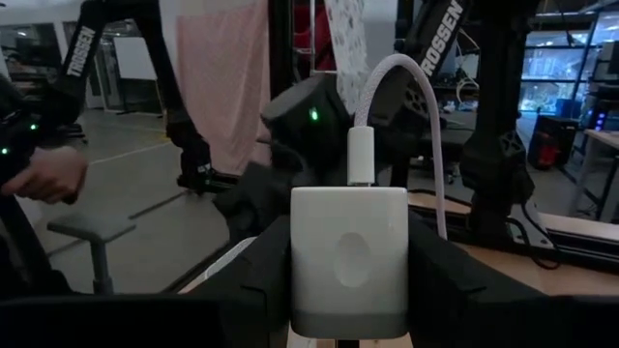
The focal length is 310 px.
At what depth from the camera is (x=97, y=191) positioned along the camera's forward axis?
273.1 centimetres

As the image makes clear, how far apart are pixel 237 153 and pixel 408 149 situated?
2.22 metres

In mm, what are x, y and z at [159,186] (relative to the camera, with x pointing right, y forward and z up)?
(-1425, 2872, -113)

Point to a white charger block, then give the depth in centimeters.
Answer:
(348, 260), 8.1 centimeters

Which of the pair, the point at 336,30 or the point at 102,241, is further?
the point at 336,30

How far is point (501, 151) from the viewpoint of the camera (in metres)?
0.43

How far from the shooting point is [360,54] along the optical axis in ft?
8.37

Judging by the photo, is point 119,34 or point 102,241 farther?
point 119,34

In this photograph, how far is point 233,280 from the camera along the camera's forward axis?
61 mm

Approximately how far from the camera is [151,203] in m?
2.54

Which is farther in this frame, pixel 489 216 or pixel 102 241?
pixel 102 241

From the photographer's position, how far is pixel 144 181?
9.816 ft

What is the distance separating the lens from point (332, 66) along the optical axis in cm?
219.1

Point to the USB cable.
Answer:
[432,99]

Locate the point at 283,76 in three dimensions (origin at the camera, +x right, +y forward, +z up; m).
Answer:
(-0.051, 0.543, 0.169)

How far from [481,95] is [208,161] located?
573 mm

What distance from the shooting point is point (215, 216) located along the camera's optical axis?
2449 mm

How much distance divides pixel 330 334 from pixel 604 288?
0.50 meters

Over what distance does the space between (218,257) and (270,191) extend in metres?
0.24
